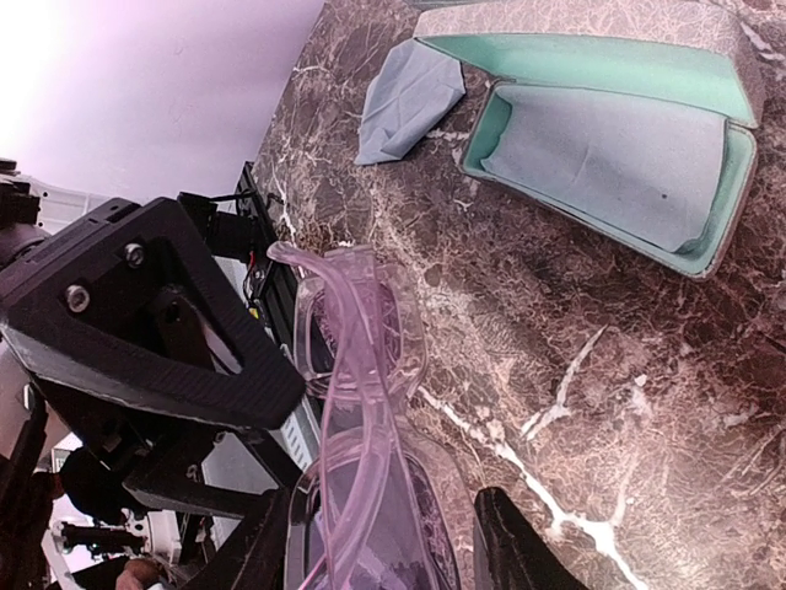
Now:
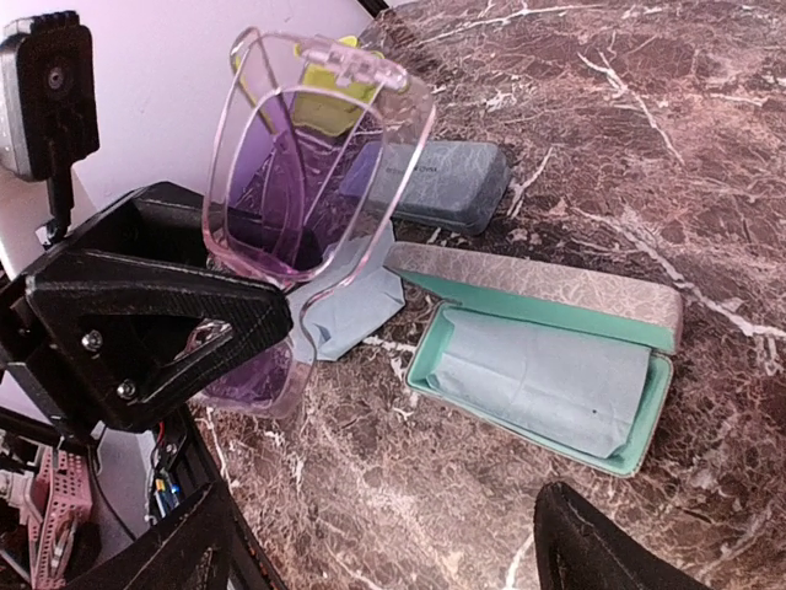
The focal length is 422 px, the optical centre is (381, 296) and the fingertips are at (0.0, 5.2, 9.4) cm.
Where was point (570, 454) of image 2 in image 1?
[636, 244]
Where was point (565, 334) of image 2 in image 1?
[625, 102]
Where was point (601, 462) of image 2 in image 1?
[670, 257]
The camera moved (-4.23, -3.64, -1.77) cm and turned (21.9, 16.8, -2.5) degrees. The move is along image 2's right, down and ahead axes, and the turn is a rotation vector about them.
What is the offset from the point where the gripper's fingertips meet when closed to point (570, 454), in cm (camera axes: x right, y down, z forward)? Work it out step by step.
Same point in image 1: (636, 244)
Lens distortion: noticeable, but triangulation still works here
Without the rotation = (636, 244) rotated by (-21.9, -16.8, 2.5) degrees = (491, 413)
Disparity in x = 491 - 570 = -79 px
Pixels from centre = 491 - 381 = 110 px
Depth = (focal length * move right - pixels from centre * move ahead) / disparity = (422 * (-4.23) - 110 * (-1.77)) / (-79) = (-1785.06 - (-194.7)) / (-79) = -1590.36 / (-79) = 20.1 cm
Right of the camera ~ 10.2 cm
Down from the camera ~ 8.5 cm
Offset = (right, down, depth) - fingertips = (10.2, 8.5, 20.1) - (0.0, 5.2, 9.4) = (10.2, 3.3, 10.7) cm
Is that point where the fingertips would close? no
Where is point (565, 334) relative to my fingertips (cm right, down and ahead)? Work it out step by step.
Same point in image 1: (625, 102)
Lens distortion: too large to triangulate
Depth ~ 21.8 cm
Right of the camera ~ 10.2 cm
Down from the camera ~ 2.1 cm
Offset = (right, down, depth) - fingertips = (10.2, 2.1, 21.8) - (0.0, 5.2, 9.4) = (10.2, -3.1, 12.4) cm
Is that point where the fingertips would close? no
